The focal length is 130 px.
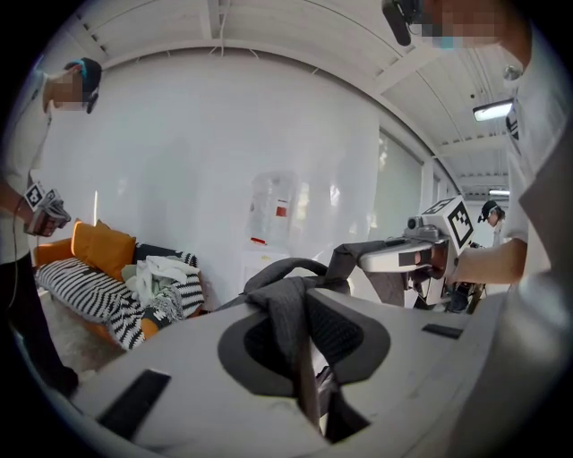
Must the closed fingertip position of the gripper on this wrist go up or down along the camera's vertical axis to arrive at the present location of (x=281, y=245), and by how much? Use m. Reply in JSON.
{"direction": "down", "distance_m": 0.080}

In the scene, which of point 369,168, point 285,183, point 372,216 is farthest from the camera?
point 372,216

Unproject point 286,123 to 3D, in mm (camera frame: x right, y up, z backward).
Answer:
(-62, 880, -1005)

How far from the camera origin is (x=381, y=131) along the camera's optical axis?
4.871 ft

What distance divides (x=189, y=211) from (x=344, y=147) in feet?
4.898

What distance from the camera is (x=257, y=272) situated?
761 millimetres

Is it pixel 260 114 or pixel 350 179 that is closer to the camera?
pixel 260 114

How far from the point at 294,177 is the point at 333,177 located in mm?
382

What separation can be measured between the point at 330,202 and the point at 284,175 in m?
0.559

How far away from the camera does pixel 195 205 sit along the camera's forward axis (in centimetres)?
89.0

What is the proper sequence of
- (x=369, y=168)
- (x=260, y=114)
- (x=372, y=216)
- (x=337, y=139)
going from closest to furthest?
(x=260, y=114) < (x=337, y=139) < (x=369, y=168) < (x=372, y=216)

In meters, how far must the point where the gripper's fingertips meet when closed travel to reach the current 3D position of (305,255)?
1.102

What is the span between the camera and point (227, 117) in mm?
867

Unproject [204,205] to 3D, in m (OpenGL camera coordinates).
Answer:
(-0.670, 0.154, -0.911)

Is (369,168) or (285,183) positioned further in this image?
(369,168)

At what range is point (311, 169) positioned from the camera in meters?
1.114

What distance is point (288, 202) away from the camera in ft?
2.778

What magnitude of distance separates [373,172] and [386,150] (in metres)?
0.632

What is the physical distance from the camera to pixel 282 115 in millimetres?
986

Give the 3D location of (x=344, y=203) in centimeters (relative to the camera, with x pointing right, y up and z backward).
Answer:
(49.1, 21.3, -124.7)

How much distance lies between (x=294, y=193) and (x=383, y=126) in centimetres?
171.0

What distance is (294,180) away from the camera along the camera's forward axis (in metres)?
1.082

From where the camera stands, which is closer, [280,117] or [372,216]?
[280,117]

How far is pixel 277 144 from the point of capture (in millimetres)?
1011

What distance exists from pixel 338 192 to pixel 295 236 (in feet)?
1.911

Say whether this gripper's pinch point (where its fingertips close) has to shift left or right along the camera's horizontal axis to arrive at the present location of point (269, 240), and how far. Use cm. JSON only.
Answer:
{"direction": "left", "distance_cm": 15.3}

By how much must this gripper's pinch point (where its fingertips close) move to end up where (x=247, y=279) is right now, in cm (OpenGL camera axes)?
(-27.9, -26.9, -64.1)
